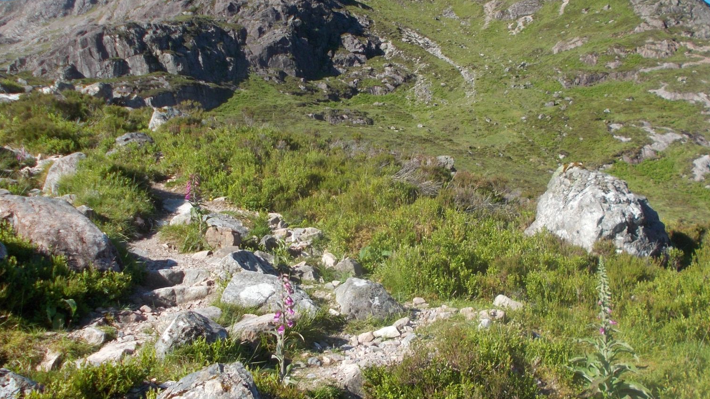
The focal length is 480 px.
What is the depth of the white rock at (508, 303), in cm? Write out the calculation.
Endpoints: (493, 300), (523, 306)
Actual span ~ 34.0 cm
Span in pixels = sqrt((523 - 493)**2 + (306 - 300)**2) = 31 px
Depth = focal length * actual span / span in pixels = 480 * 34.0 / 31 = 526.5 cm
